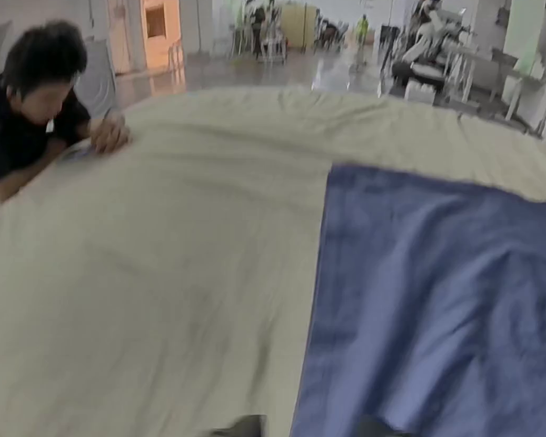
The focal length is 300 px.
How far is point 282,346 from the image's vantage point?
22.2 cm

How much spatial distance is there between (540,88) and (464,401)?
13.916 feet

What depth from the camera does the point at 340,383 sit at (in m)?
0.191

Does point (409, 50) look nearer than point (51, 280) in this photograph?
No

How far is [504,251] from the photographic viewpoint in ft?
0.974

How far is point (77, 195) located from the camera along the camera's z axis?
469 millimetres

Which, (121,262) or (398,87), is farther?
(398,87)

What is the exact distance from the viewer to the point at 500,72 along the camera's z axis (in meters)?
3.452

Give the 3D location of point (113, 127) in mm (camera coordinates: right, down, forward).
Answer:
(-376, -232, 648)

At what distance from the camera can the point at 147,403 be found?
0.605 feet

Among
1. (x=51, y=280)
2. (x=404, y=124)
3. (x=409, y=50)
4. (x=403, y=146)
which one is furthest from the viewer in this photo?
(x=409, y=50)

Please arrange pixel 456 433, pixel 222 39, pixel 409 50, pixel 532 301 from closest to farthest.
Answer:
pixel 456 433 → pixel 532 301 → pixel 409 50 → pixel 222 39

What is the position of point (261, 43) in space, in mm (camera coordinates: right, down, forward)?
(-284, -3272, 5101)

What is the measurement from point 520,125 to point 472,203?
3908 millimetres

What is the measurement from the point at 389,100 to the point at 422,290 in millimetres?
811

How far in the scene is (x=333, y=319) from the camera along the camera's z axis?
0.239 meters

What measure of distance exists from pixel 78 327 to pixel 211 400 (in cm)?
16.2

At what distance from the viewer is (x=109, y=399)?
18.6 centimetres

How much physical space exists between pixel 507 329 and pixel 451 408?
0.373ft

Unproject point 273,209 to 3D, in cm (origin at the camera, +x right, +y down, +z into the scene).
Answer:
(0.0, -1.1, 37.7)

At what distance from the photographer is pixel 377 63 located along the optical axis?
4.973 metres

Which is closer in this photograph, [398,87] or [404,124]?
[404,124]

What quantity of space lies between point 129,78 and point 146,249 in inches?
263.44
